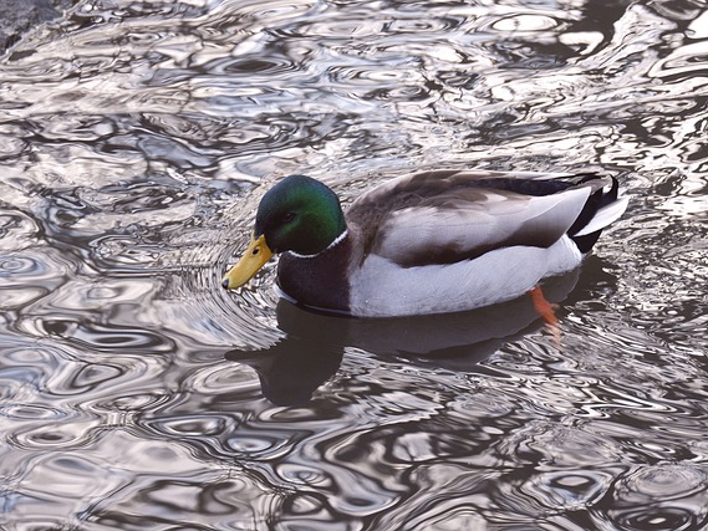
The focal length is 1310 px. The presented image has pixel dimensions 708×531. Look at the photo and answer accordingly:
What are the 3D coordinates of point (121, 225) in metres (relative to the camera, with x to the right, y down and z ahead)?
(-1.16, -0.20, 6.57)

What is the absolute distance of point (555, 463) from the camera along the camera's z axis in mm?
4838

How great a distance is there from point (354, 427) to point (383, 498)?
48cm

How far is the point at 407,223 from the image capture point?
19.2 feet

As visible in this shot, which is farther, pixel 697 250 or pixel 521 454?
pixel 697 250

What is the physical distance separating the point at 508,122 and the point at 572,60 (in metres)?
0.96

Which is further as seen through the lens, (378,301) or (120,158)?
(120,158)

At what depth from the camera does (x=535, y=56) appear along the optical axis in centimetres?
814

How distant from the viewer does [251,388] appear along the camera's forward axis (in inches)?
215

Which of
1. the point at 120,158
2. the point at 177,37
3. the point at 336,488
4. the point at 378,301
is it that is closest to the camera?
the point at 336,488

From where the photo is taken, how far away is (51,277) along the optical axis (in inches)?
243

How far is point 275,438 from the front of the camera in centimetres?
510

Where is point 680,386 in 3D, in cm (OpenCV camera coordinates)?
(130, 48, 525)

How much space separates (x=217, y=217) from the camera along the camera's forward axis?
666cm

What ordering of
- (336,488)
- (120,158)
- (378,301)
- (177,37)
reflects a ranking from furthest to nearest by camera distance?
(177,37)
(120,158)
(378,301)
(336,488)

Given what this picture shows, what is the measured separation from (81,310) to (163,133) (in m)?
1.76

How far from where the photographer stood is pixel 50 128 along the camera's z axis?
24.6ft

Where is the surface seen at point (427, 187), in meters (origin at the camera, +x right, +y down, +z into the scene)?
(0.34, -0.36, 6.01)

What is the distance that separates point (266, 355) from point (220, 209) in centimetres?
125

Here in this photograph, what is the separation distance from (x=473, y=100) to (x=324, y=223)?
6.76 feet

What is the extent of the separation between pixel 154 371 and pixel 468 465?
145cm

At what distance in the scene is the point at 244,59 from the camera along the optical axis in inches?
328

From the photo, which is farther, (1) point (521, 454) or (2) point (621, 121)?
(2) point (621, 121)
